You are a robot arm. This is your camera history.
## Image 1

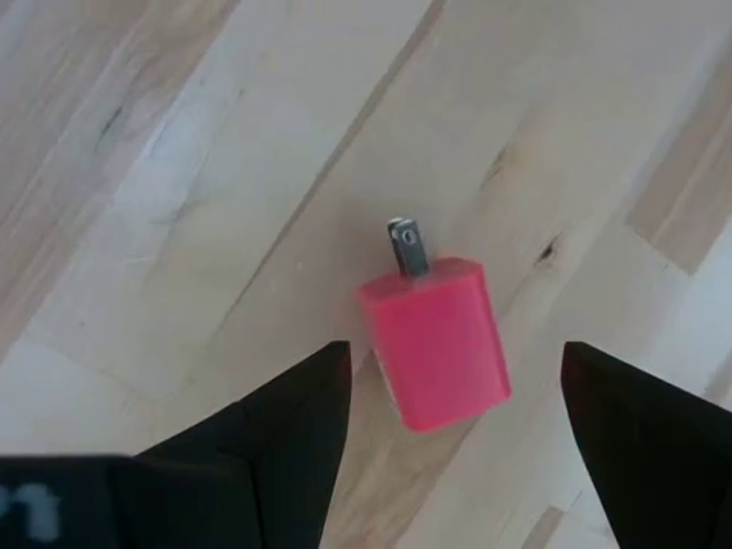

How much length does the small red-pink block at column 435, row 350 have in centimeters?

6.0 centimeters

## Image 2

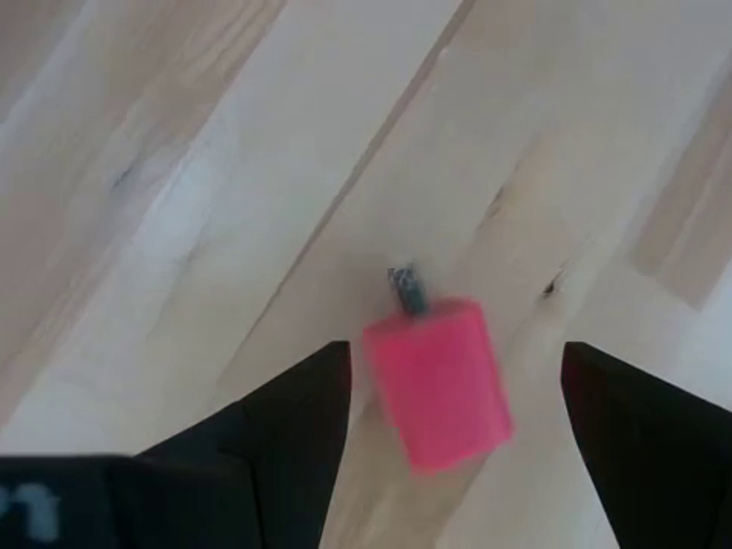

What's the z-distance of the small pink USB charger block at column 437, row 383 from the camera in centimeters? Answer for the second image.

13.3 centimeters

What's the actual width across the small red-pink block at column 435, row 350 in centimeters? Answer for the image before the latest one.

3.3 centimeters

